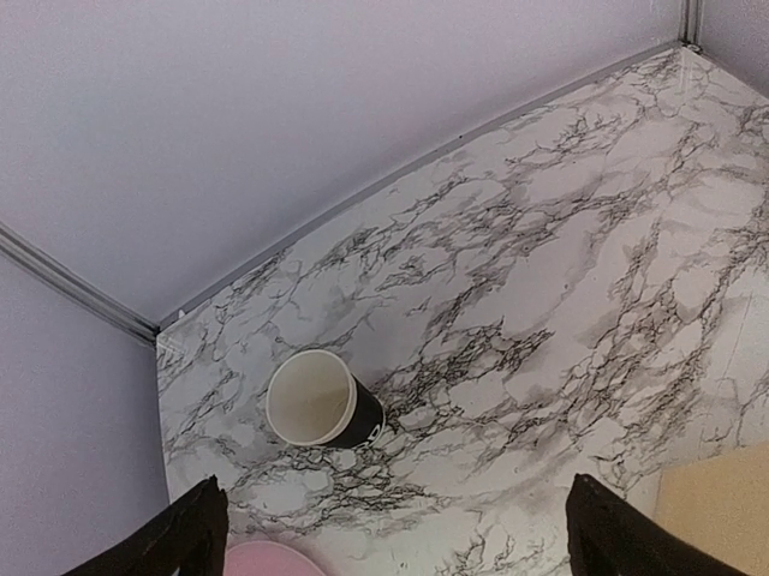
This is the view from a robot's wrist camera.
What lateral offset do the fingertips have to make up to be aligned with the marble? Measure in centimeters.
Right 16.6 centimeters.
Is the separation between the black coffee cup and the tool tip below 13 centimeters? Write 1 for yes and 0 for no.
0
